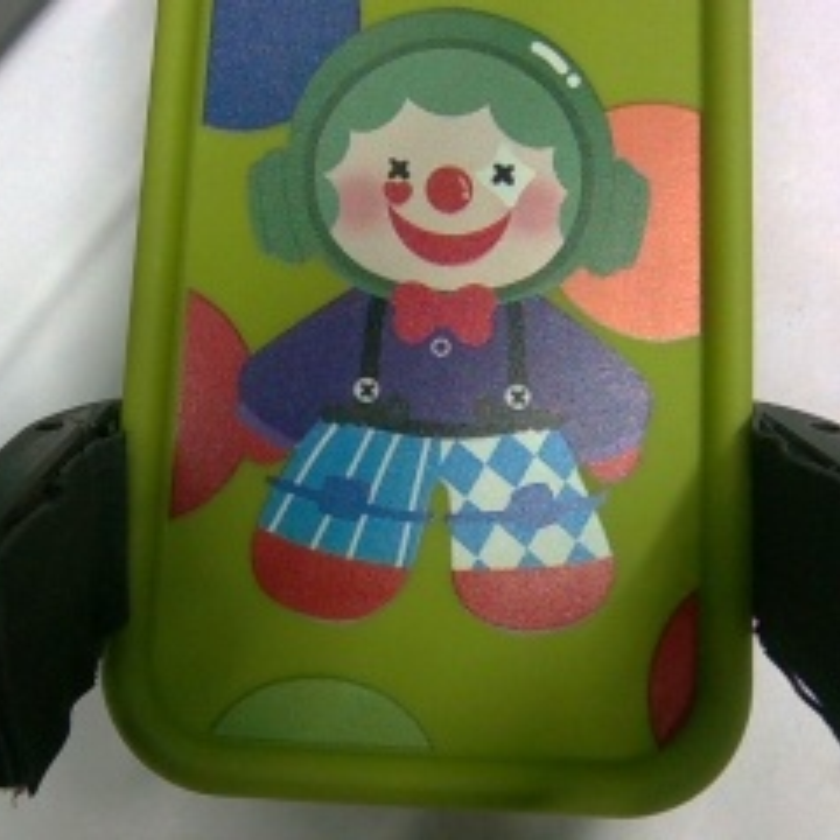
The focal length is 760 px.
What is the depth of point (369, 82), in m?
0.091
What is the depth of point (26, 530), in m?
0.068
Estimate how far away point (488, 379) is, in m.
0.087
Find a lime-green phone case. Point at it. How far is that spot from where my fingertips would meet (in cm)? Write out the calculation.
Where the fingertips would meet: pixel (422, 464), depth ≈ 11.2 cm
Lime-green phone case: pixel (439, 400), depth ≈ 8.8 cm
Ahead = object depth − fingertip depth = 8.8 − 11.2 = -2.4 cm
Right of the fingertips ≈ 0.0 cm
Down from the fingertips ≈ -0.9 cm
Total distance = √(ahead² + right² + down²) = √((-2.4)² + 0.0² + (-0.9)²) = 2.6 cm
